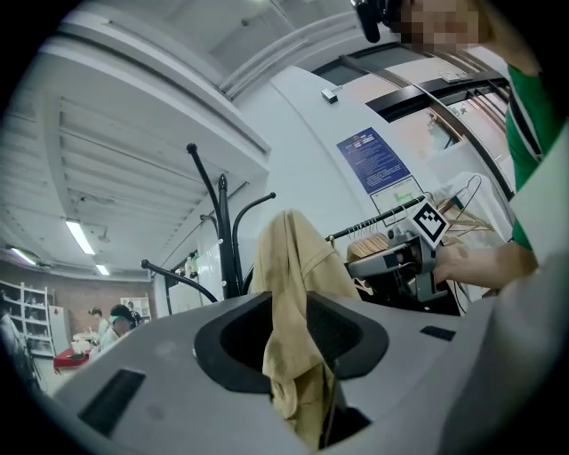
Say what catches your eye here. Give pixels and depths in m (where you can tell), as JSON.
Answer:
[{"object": "rack", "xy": [226, 239], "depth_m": 0.292}, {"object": "cloth", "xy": [292, 266]}]

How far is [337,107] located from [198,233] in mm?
2265

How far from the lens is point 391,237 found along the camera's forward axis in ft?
0.752

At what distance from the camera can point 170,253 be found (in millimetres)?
2336

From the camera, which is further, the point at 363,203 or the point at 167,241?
the point at 167,241

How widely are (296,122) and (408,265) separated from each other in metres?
1.487

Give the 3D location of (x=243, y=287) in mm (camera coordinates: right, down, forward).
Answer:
(-93, 130, 266)

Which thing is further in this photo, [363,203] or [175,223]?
[175,223]

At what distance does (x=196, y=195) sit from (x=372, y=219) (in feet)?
6.152

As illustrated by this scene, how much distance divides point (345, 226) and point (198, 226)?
1.942m

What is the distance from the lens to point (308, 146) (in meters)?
1.022

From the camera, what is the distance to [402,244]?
17.6cm

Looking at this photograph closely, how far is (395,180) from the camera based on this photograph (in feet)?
2.119

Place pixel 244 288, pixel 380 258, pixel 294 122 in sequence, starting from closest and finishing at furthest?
1. pixel 380 258
2. pixel 244 288
3. pixel 294 122

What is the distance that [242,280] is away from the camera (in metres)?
0.277

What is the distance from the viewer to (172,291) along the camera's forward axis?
1085 millimetres

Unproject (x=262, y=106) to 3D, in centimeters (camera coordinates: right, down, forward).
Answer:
(-34.7, -175.4, 154.4)

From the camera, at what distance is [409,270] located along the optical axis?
0.167 m
